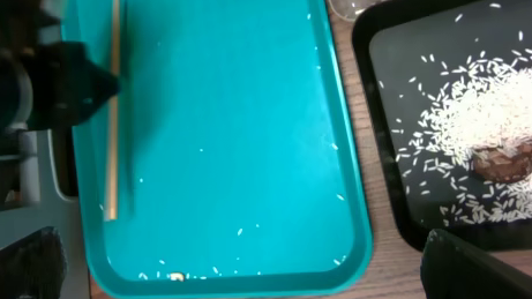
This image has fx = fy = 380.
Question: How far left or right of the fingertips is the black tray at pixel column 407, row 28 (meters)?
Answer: Right: 0.134 m.

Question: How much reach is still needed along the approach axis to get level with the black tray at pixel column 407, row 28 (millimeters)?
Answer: 235 mm.

